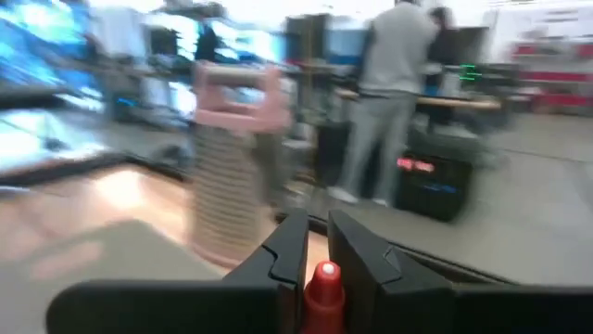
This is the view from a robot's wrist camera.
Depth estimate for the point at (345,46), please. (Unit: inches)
Around 120.3 in.
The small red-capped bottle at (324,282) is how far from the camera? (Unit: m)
Around 0.080 m.
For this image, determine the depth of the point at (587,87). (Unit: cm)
Around 378.7 cm.
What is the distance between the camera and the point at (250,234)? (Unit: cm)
Around 36.8 cm.
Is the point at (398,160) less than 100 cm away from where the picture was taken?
No.
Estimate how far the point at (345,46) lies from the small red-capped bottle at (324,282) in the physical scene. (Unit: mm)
Around 3277 mm.
